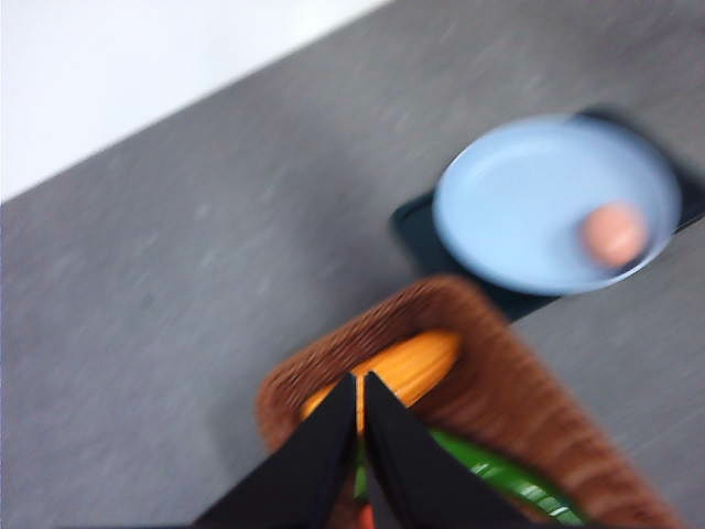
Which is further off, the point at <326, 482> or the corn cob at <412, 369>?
corn cob at <412, 369>

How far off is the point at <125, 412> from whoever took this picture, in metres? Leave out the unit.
0.485

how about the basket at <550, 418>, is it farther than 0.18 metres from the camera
Yes.

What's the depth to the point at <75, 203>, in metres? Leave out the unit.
0.661

